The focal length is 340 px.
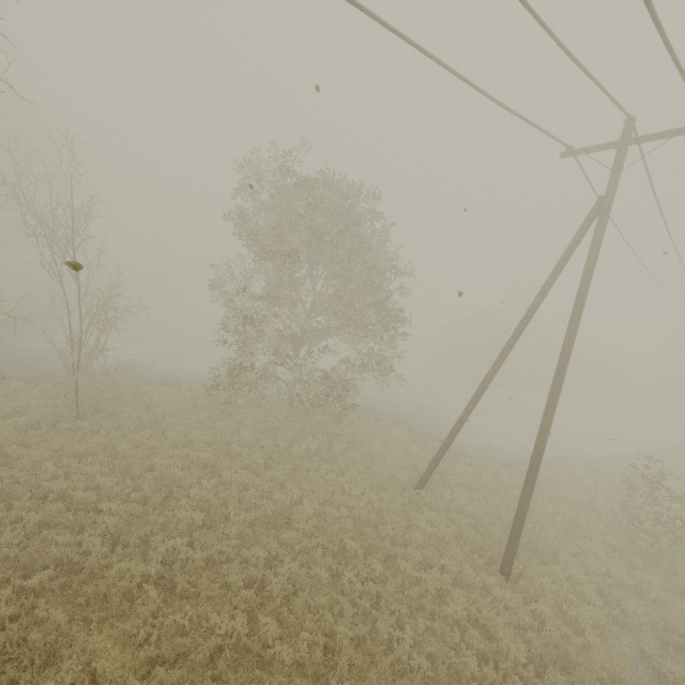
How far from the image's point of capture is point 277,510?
399 inches

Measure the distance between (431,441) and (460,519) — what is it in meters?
5.79

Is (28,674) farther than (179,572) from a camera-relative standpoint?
No

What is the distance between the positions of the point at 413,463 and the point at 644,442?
71.8 feet

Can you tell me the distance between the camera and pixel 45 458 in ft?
34.3

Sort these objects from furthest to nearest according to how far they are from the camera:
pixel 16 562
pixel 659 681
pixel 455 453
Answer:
pixel 455 453 > pixel 659 681 > pixel 16 562

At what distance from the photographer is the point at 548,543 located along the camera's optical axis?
457 inches

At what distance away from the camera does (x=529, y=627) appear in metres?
8.70

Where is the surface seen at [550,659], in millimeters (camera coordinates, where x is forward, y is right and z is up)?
(7777, 4727, -7206)

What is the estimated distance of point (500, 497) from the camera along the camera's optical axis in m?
14.1

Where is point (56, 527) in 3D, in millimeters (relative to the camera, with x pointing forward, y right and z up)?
(8719, -7288, -4700)

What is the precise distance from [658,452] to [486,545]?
1974 centimetres

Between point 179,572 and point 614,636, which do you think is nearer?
point 179,572

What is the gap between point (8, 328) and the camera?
21000 millimetres

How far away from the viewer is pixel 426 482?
12484mm

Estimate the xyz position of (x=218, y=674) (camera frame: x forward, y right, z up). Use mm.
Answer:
(6391, -2307, -6201)

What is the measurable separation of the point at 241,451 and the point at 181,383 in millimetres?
7351

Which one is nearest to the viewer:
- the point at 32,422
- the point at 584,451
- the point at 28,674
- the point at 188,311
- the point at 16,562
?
the point at 28,674

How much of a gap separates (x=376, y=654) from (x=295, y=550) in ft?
10.3

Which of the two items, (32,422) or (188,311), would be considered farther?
(188,311)
